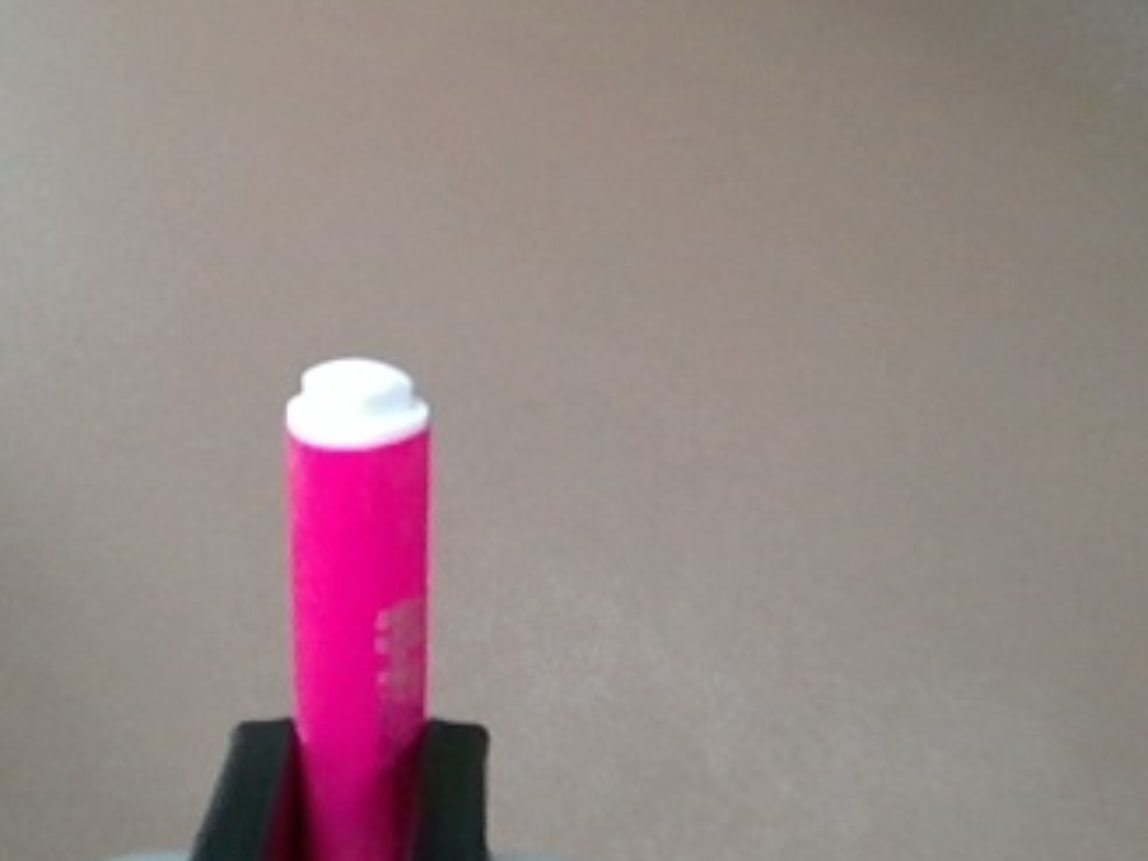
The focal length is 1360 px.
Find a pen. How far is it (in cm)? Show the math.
Location: (362, 638)
Edges: (299, 759), (414, 759)
Span in pixels = 414 - 299 = 115 px
Real span ≈ 1.2 cm
Depth = focal length * real span / span in pixels = 1360 * 1.2 / 115 = 14.2 cm
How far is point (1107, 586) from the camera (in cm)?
31.3
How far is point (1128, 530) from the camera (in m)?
0.32
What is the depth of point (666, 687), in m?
0.32
